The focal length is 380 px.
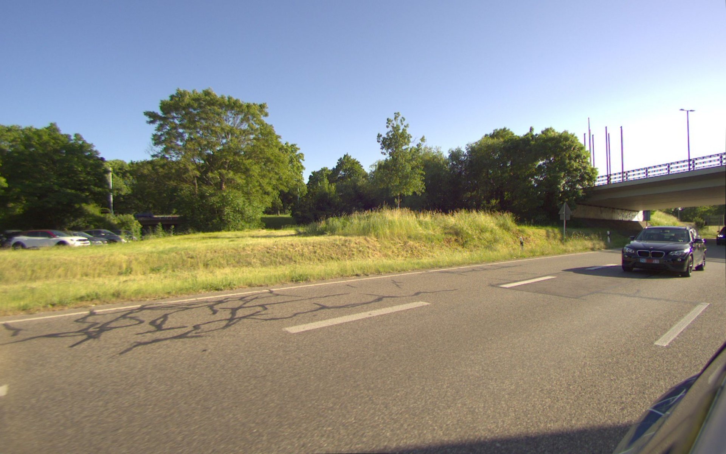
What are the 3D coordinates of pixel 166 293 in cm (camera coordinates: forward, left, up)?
(801, 408, -145)

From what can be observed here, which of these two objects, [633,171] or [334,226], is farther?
[633,171]

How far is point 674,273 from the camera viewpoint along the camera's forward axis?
11.6 meters

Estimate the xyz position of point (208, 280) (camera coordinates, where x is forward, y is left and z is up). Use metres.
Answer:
(8.88, 3.55, -1.32)

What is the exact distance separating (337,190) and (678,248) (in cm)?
5980

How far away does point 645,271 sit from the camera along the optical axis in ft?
39.8

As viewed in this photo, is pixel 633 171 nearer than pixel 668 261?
No

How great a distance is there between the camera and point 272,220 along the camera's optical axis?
66.3 m

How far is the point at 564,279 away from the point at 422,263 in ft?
15.9

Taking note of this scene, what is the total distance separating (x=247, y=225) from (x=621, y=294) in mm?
33786

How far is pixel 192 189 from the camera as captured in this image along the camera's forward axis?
3948 cm

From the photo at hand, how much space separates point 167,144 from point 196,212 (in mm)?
9382

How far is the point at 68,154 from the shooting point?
130 ft

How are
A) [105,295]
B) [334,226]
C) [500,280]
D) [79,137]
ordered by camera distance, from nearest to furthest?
1. [105,295]
2. [500,280]
3. [334,226]
4. [79,137]

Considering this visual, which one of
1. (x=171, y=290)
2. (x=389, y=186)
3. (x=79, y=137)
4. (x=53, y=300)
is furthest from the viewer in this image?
(x=79, y=137)

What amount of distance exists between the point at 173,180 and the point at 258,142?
9.23 meters

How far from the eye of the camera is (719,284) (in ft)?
31.3

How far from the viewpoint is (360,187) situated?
65350 millimetres

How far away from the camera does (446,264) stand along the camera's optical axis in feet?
45.5

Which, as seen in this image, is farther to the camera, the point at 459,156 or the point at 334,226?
the point at 459,156

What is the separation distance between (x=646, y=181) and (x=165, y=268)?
46676mm

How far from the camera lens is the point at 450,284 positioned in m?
9.39

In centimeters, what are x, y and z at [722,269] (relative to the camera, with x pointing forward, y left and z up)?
(1290, -1251, -154)
